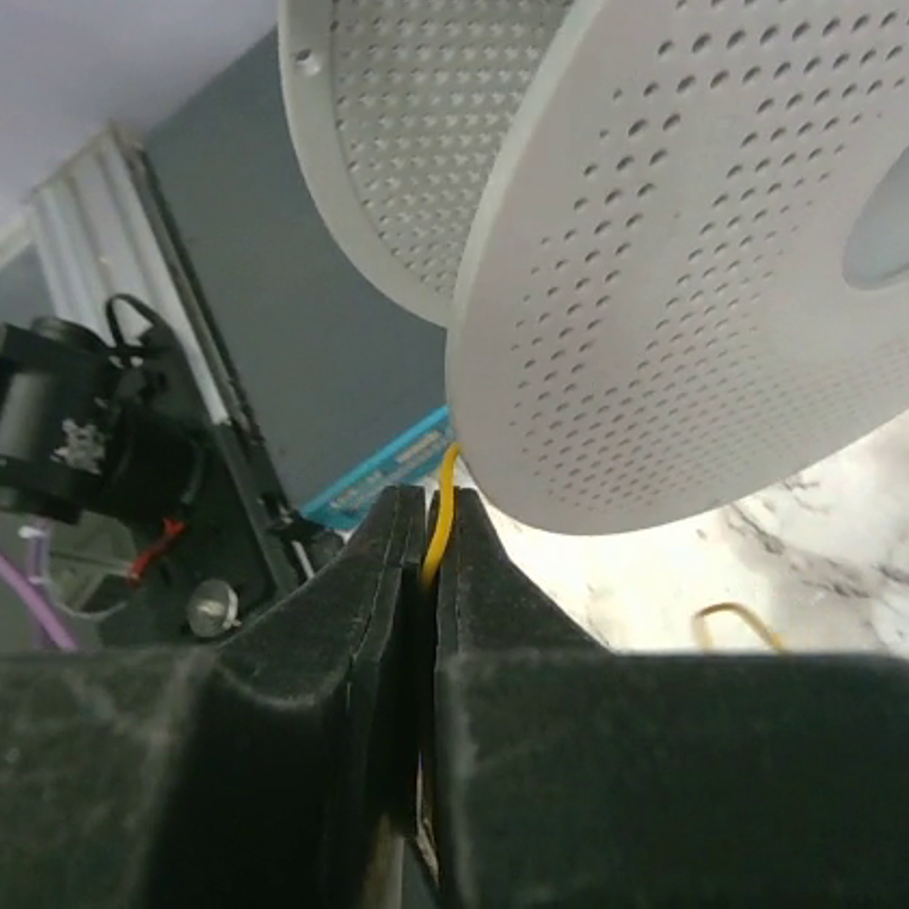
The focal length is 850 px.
How far away is the white perforated plastic spool at (666, 342) from the hand's fingertips?
1: 5.0 centimeters 2: 11.0 centimeters 3: 2.3 centimeters
1
